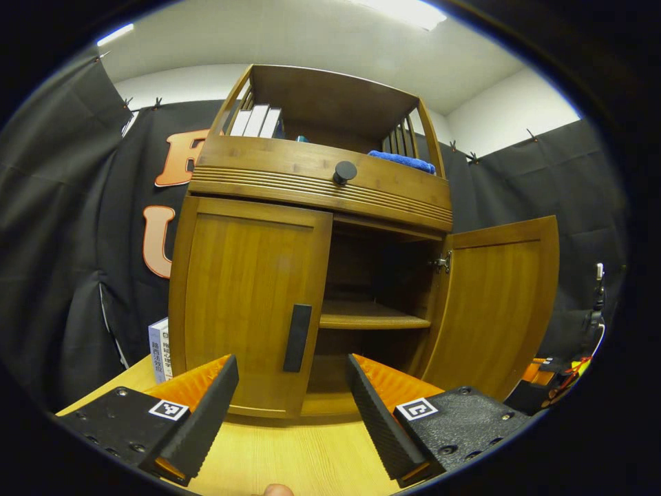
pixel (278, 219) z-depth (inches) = 14.5
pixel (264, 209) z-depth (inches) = 14.3
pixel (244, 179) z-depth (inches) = 14.2
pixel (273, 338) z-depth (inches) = 14.0
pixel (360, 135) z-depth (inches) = 33.9
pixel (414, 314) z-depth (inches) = 20.6
